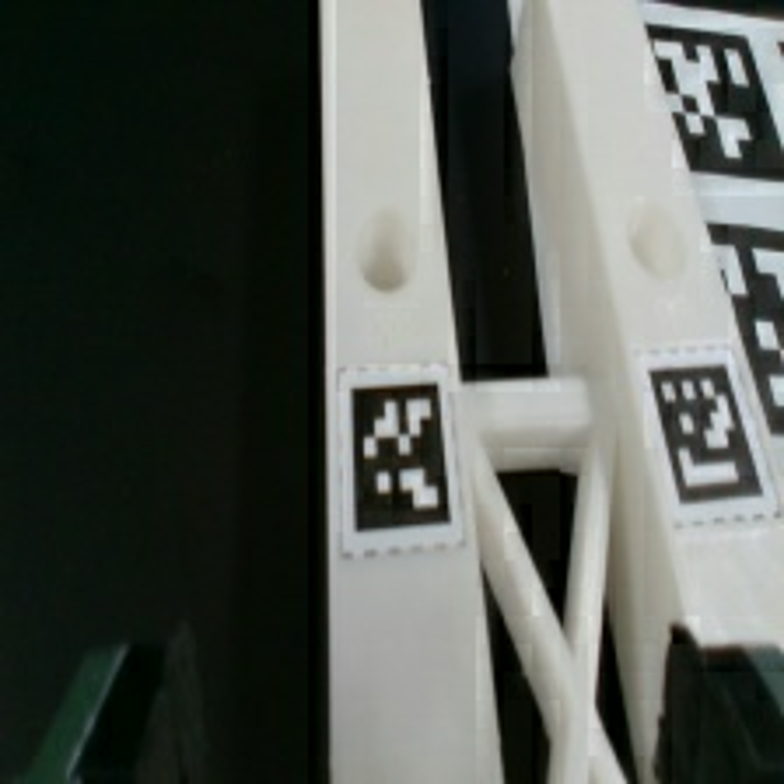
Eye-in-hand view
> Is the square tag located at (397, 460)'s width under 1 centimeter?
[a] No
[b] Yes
a
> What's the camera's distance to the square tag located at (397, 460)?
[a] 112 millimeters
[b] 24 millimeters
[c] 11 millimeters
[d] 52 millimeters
a
